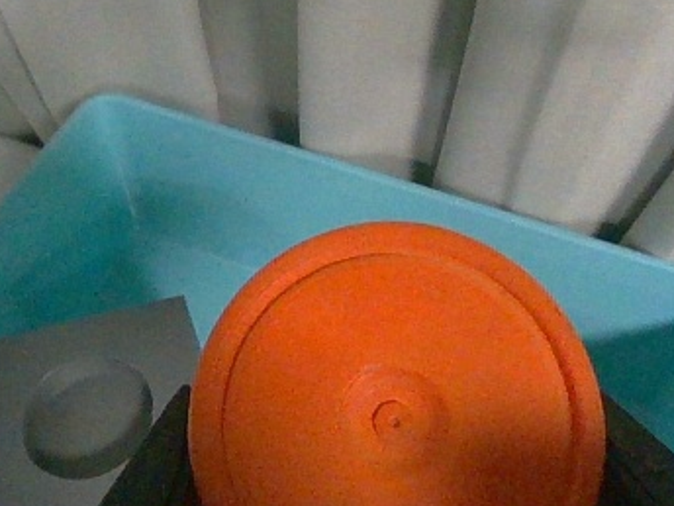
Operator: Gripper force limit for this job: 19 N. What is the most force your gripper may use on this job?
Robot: 19 N
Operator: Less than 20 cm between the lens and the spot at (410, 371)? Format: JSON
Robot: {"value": true}
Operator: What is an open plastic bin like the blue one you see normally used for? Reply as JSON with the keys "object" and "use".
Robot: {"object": "blue plastic bin", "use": "holding and storing items"}
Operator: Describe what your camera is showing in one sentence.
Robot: A round orange object is close to the camera, with a blue bin holding a grey block with a circular recess behind it, and a pale curtain in the background.
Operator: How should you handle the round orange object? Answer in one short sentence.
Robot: Grip it evenly on opposite sides so that it doesn't slip or tilt.
